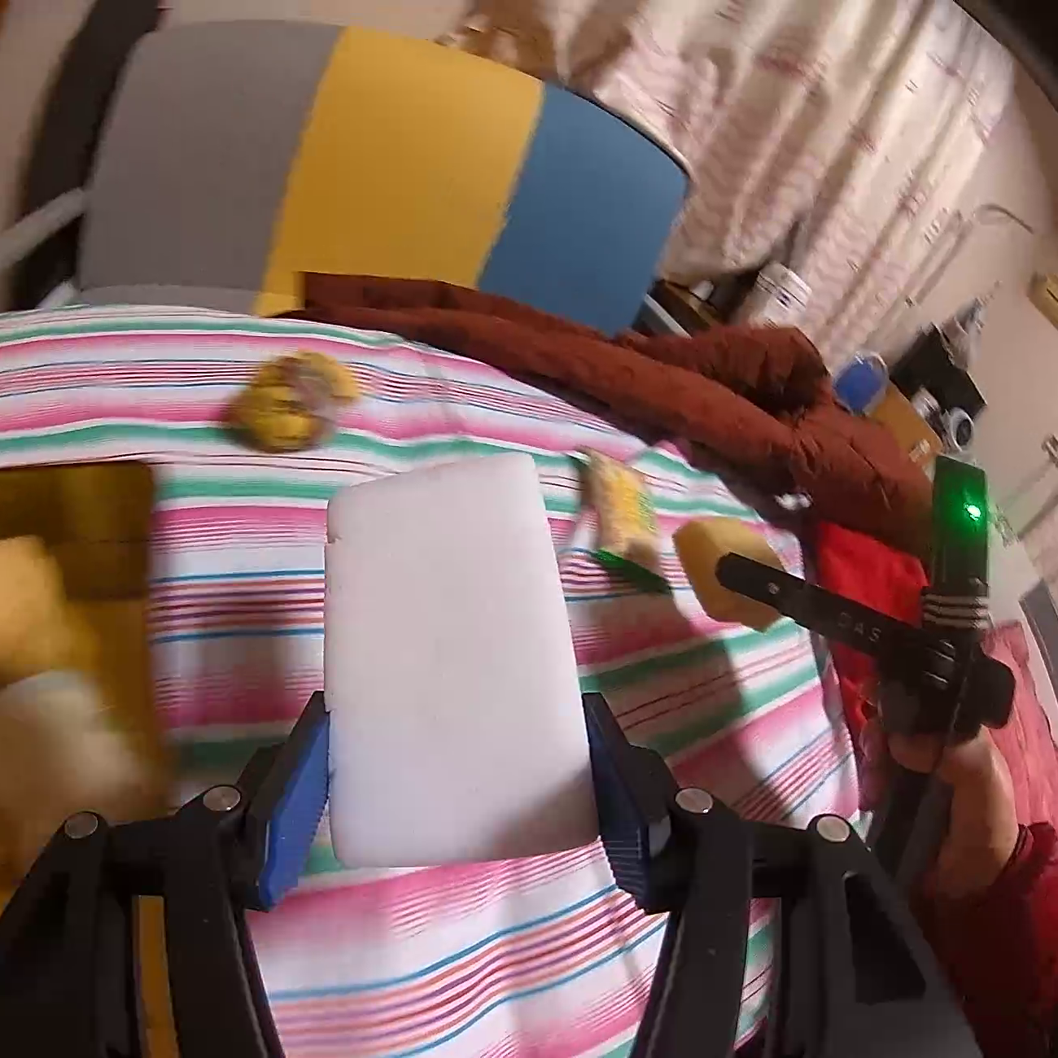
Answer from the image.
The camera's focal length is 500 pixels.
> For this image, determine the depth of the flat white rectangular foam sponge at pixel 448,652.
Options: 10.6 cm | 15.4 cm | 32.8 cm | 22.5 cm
10.6 cm
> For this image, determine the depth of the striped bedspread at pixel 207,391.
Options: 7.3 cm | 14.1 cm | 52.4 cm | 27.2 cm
27.2 cm
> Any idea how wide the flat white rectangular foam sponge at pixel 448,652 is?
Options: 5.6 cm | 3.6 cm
5.6 cm
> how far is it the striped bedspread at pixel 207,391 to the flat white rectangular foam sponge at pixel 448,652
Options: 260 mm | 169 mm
260 mm
